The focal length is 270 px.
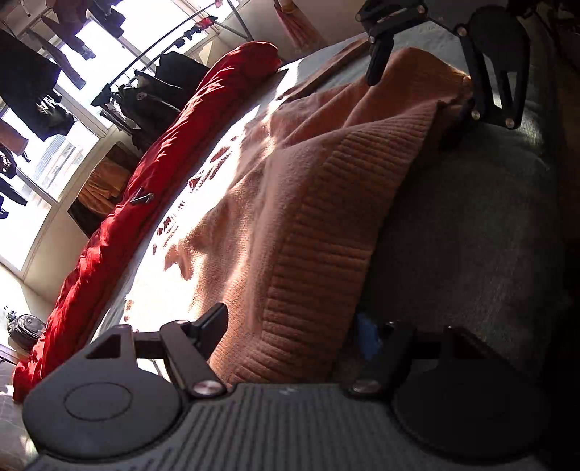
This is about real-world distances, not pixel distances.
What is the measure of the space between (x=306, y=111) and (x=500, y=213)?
0.305m

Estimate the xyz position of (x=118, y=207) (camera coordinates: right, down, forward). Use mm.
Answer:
(-642, -142, 884)

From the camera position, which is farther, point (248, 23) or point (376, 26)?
point (248, 23)

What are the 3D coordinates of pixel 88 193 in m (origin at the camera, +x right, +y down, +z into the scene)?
(-1.338, -0.347, 1.445)

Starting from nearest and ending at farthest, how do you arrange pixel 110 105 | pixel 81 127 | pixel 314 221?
pixel 314 221, pixel 110 105, pixel 81 127

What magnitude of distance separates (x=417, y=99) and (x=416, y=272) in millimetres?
172

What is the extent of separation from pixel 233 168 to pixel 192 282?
0.795ft

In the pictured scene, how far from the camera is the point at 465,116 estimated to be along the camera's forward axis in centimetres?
14.3

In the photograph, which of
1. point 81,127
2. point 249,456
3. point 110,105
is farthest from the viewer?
point 81,127

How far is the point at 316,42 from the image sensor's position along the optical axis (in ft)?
5.538

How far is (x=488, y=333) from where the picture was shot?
100 mm

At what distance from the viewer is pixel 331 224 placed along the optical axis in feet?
0.517

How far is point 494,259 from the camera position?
0.116 metres

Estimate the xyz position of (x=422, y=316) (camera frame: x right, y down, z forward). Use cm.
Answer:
(7.2, 3.8, 12.8)

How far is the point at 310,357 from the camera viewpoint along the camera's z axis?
0.127 m

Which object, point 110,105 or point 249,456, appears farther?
point 110,105

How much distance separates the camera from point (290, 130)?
35.9 centimetres

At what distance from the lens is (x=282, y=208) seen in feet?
0.574

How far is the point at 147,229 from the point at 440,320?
31.38 inches

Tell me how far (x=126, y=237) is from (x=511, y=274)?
87.7 centimetres

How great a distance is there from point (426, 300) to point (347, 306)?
0.046m

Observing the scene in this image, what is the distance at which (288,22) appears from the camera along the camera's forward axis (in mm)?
1585

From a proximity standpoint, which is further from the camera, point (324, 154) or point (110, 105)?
point (110, 105)
